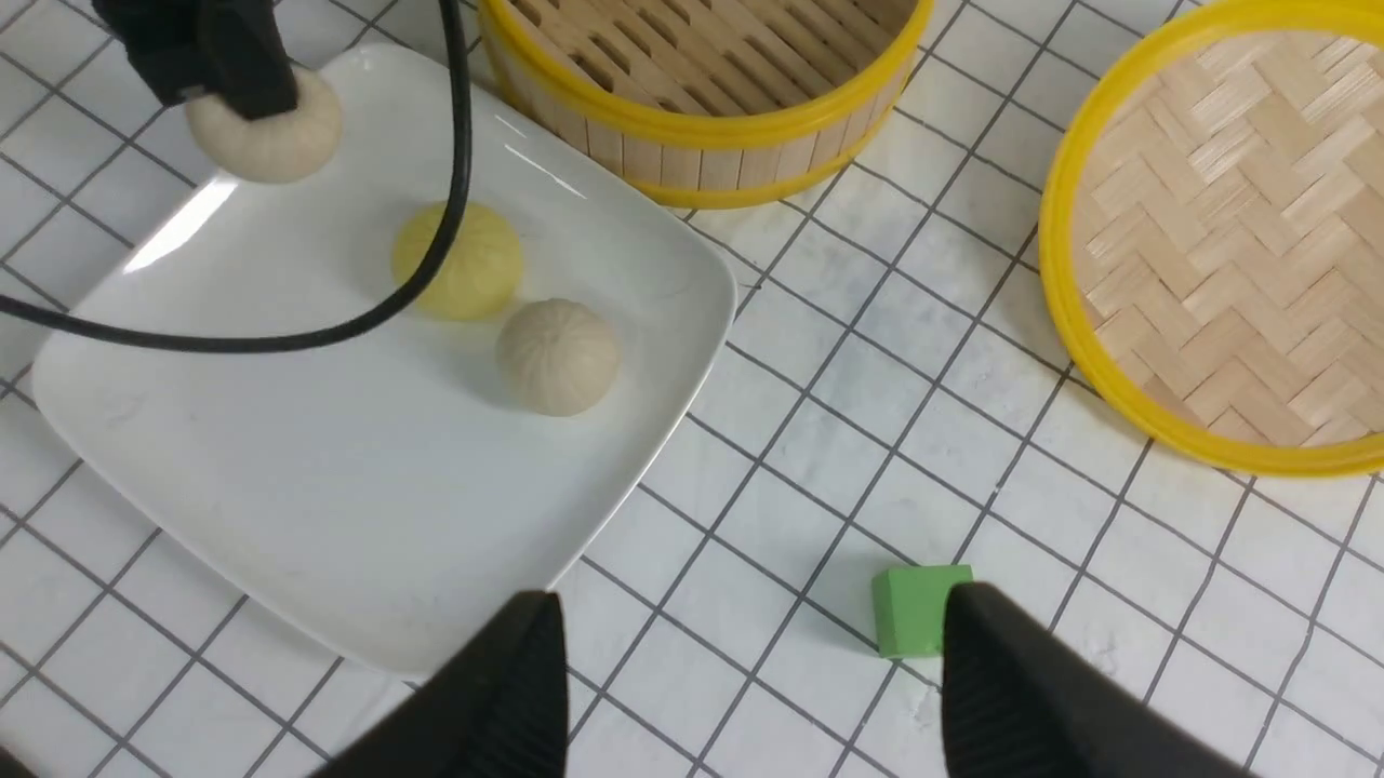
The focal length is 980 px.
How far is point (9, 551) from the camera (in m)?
0.410
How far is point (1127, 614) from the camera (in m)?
0.429
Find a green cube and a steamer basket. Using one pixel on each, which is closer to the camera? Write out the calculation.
Green cube: at (910, 590), depth ≈ 39.1 cm
Steamer basket: at (722, 95), depth ≈ 47.3 cm
Compare the depths: 39.1 < 47.3
Answer: green cube
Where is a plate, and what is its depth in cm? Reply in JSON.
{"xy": [348, 471], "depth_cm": 42.7}
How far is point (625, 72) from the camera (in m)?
0.473
